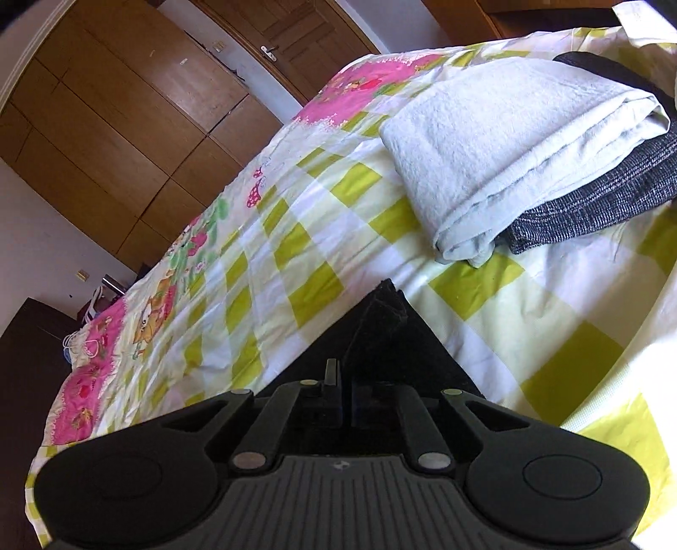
[request] Of the point at (555, 243) and the point at (140, 232), which is a longer way from the camera?
[1] the point at (555, 243) [2] the point at (140, 232)
[reply] [2]
[request] Could you estimate how far the point at (224, 356) is from the camera?
[1] 375 mm [2] 165 mm [3] 566 mm [4] 249 mm
[reply] [1]
[request] How far does the camera sit from the point at (159, 148)?
[1] 3025 mm [2] 1873 mm
[reply] [2]
[request] What depth would a depth sensor at the camera report for the point at (466, 340)?
[1] 57 mm [2] 104 mm [3] 32 mm [4] 190 mm
[reply] [4]
[request] Check if the point at (112, 228) is closer to camera than the point at (254, 288).
[1] No [2] Yes
[reply] [1]
[request] Distance of the point at (140, 232) relative to the point at (112, 228)?
[1] 157 mm [2] 267 mm
[reply] [2]
[request] How far is the point at (159, 148) located from the point at (254, 288)?
[1] 2184 mm [2] 4165 mm
[reply] [1]
